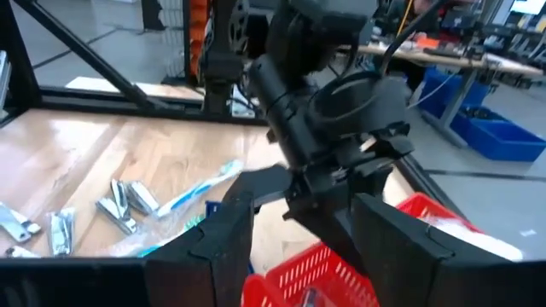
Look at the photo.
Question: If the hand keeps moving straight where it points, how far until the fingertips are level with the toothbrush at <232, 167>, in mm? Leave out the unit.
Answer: 333

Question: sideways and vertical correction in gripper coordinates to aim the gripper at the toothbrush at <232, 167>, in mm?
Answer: 82 left, 127 down

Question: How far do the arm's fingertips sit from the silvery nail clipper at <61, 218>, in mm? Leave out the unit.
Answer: 345

